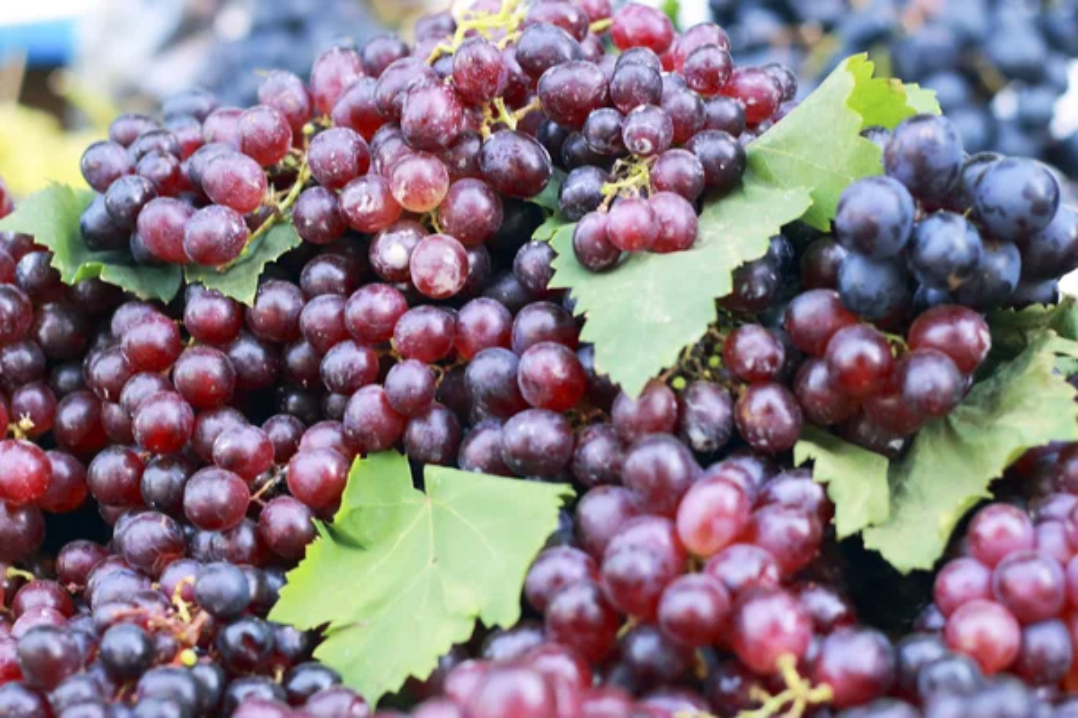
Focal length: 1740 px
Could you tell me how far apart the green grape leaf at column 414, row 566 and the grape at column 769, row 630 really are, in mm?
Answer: 117 millimeters or so.
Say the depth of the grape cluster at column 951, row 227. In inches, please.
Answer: That's 18.0 inches.
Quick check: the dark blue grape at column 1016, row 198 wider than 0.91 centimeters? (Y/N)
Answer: Y
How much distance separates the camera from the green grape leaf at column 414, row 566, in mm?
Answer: Roughly 486 millimeters from the viewpoint.
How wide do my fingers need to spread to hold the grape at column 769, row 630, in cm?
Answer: About 1.9 centimeters.
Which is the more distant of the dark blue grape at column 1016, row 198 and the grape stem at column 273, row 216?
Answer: Probably the grape stem.
